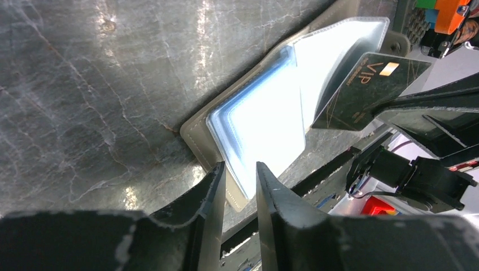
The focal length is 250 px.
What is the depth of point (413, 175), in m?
0.428
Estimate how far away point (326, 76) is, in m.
0.181
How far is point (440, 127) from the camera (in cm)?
20.2
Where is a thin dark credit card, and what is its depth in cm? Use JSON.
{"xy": [383, 73], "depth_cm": 17.3}
